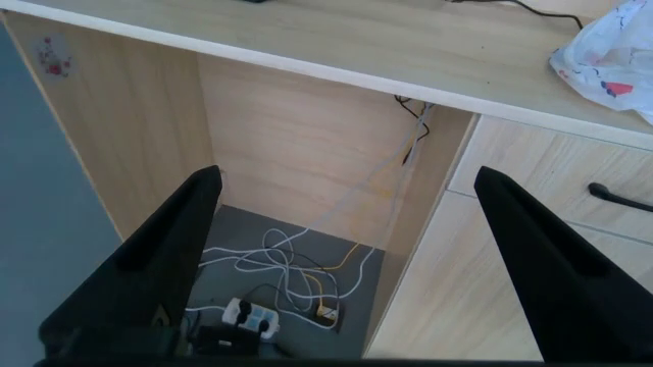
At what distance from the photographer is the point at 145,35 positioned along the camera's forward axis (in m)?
0.443

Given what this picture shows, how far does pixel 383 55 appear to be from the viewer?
0.447 metres

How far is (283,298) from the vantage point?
1.144 m

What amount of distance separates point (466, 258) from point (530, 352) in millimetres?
318

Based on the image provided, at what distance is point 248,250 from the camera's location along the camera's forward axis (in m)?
1.264

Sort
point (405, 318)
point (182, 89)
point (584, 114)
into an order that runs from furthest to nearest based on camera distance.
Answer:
point (182, 89)
point (405, 318)
point (584, 114)

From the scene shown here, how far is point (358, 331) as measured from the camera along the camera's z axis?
43.03 inches

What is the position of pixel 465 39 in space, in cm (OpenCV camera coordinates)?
(21.5, -24.1, 52.5)

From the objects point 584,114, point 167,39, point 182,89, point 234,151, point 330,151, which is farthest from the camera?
point 234,151

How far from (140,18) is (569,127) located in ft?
1.875

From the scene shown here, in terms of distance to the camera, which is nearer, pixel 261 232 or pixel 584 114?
pixel 584 114

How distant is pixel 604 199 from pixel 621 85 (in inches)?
5.30

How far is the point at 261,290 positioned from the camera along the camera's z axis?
1162 millimetres

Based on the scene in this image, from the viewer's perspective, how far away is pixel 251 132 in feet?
3.560

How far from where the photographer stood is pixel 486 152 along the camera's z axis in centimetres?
42.7

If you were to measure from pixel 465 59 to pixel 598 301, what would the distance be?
46.2 centimetres

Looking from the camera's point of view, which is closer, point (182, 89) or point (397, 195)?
point (182, 89)

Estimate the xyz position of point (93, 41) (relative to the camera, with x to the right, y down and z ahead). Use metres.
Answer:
(-0.464, -0.299, 0.653)

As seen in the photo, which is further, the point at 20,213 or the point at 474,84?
the point at 20,213

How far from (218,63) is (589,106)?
0.872m

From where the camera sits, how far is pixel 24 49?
1.827ft

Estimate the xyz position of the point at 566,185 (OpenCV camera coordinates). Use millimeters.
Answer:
(303, -10, 427)

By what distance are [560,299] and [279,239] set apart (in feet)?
4.080
